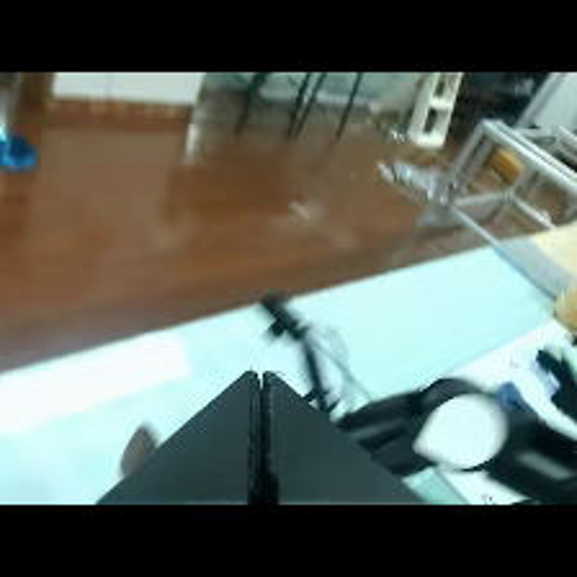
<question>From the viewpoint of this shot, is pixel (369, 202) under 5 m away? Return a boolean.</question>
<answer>true</answer>
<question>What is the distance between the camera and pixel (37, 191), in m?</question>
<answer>About 2.45 m from the camera.</answer>
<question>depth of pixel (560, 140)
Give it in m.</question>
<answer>It's roughly 4.30 m from the lens.</answer>
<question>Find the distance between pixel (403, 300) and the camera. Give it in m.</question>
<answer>Maybe 1.35 m.</answer>
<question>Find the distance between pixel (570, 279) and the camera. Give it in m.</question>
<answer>Close to 1.87 m.</answer>
